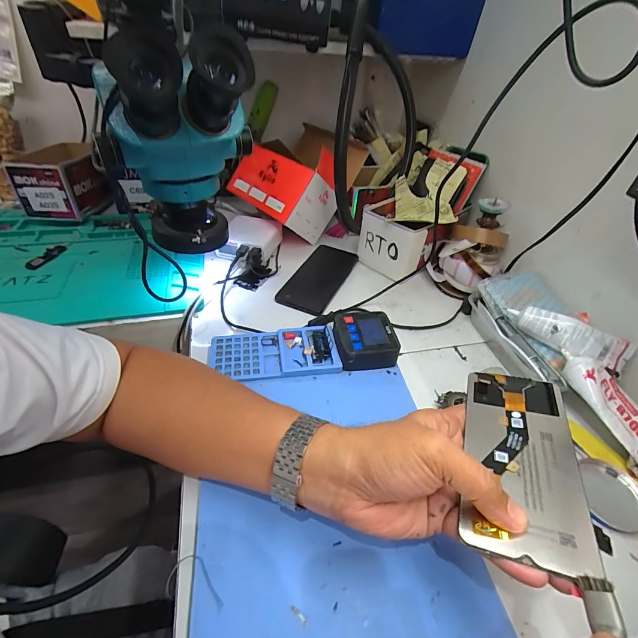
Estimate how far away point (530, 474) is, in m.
0.247
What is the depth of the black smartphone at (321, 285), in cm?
53.7
